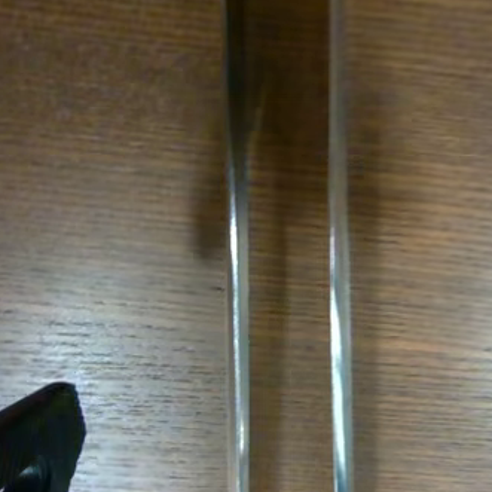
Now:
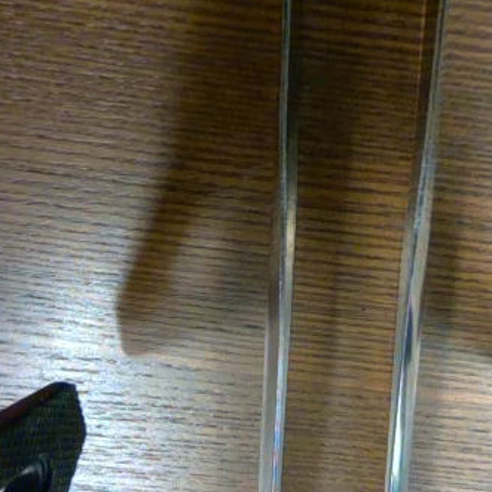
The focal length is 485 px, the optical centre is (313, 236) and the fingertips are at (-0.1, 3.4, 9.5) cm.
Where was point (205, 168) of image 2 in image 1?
[173, 157]
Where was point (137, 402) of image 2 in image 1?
[123, 361]
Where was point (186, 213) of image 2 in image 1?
[160, 194]
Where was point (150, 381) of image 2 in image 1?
[134, 341]
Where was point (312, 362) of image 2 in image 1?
[269, 318]
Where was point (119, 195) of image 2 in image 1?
[106, 181]
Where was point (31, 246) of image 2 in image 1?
[35, 226]
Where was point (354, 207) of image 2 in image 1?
[295, 184]
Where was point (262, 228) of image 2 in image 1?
[220, 205]
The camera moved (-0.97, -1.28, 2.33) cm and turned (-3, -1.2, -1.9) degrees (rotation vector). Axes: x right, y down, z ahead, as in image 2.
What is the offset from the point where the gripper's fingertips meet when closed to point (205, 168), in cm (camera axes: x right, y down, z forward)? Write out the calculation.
In image 1: (173, 157)
Lens distortion: small
With the camera's turn undone = (173, 157) rotated by (3, 1.2, 1.9) degrees = (186, 127)
Disparity in y = 127 - 168 = -41 px
Pixels from centre = 127 - 236 = -109 px
Depth = (focal length * move down - pixels from centre * move ahead) / disparity = (485 * (-1.28) - (-109) * 2.33) / (-41) = (-620.8 - (-253.97)) / (-41) = -366.83 / (-41) = 8.9 cm
Right of the camera = (x - centre x) * depth / focal length = (205 - 313) * 8.9 / 485 = -2.0 cm
Down from the camera = (y - centre y) * depth / focal length = (168 - 236) * 8.9 / 485 = -1.2 cm
Offset = (right, down, depth) - fingertips = (-2.0, -1.2, 8.9) - (-0.1, 3.4, 9.5) = (-1.9, -4.6, -0.6) cm
Would closing now pinch that exact spot? no
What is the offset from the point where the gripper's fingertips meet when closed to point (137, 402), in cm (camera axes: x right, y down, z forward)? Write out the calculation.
In image 1: (123, 361)
Lens distortion: small
With the camera's turn undone = (123, 361) rotated by (3, 1.2, 1.9) degrees = (133, 327)
Disparity in y = 327 - 402 = -75 px
Pixels from centre = 327 - 236 = 91 px
Depth = (focal length * move down - pixels from centre * move ahead) / disparity = (485 * (-1.28) - 91 * 2.33) / (-75) = (-620.8 - 212.03) / (-75) = -832.83 / (-75) = 11.1 cm
Right of the camera = (x - centre x) * depth / focal length = (137 - 313) * 11.1 / 485 = -4.0 cm
Down from the camera = (y - centre y) * depth / focal length = (402 - 236) * 11.1 / 485 = 3.8 cm
Offset = (right, down, depth) - fingertips = (-4.0, 3.8, 11.1) - (-0.1, 3.4, 9.5) = (-3.9, 0.4, 1.6) cm
Would closing now pinch that exact spot? maybe
